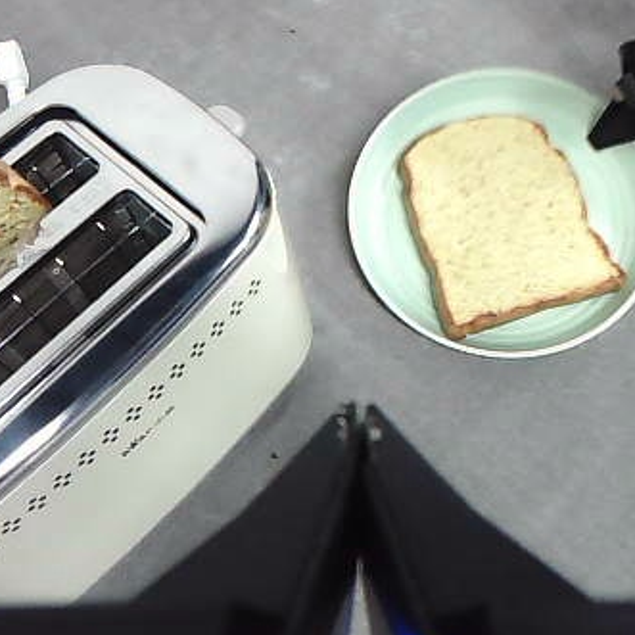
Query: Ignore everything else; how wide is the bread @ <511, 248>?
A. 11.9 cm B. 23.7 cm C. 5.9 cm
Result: A
